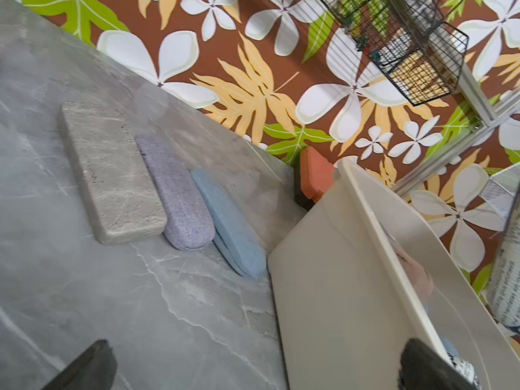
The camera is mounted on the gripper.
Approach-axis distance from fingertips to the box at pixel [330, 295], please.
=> About 0.164 m.
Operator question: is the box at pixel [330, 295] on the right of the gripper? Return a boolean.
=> true
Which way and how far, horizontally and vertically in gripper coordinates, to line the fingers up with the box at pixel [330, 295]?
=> Right: 0.077 m; down: 0.140 m.
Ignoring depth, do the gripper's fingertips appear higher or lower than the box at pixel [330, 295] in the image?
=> Lower.
